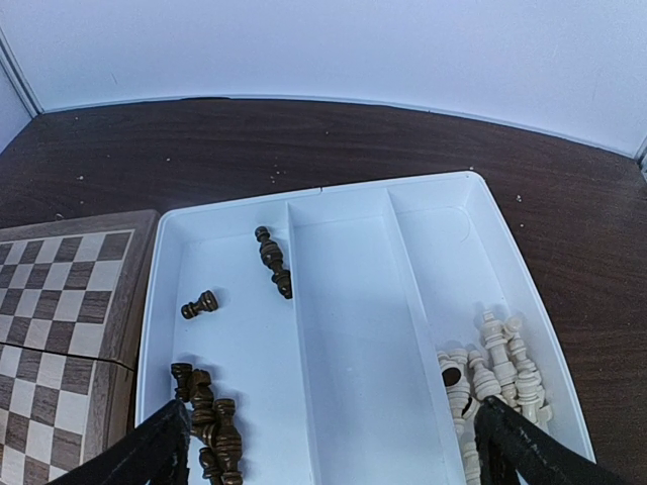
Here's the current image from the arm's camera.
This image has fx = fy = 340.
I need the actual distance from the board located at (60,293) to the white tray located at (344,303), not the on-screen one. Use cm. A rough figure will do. ~25 centimeters
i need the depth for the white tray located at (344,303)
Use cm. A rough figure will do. 25 centimeters from the camera.
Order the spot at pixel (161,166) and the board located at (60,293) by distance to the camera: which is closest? The closer one is the board located at (60,293).
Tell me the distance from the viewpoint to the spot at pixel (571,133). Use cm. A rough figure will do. Somewhere near 39 centimeters.
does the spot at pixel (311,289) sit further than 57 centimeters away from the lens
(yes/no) no
